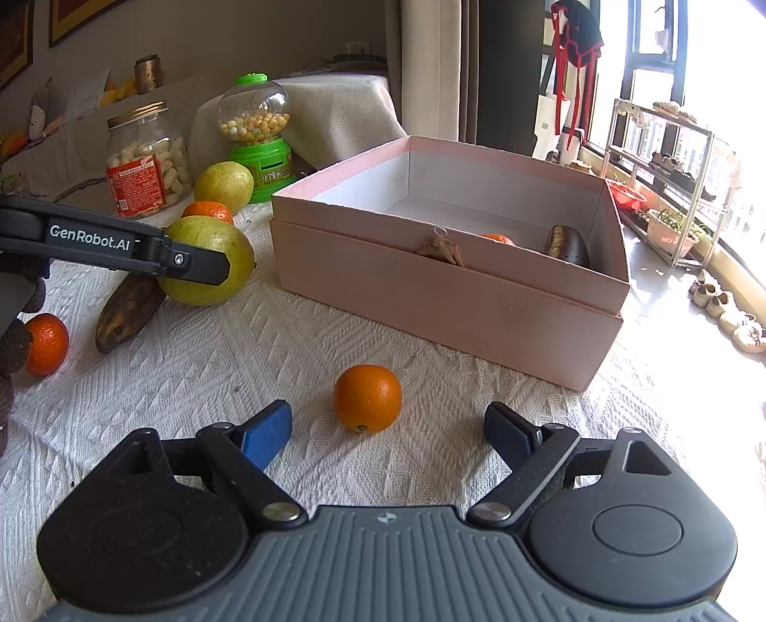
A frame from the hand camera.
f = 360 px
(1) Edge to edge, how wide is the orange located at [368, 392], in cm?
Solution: approximately 2.8 cm
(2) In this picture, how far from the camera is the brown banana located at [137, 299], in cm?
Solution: approximately 19.2 cm
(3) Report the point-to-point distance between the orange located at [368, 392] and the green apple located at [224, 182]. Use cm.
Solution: approximately 27.9 cm
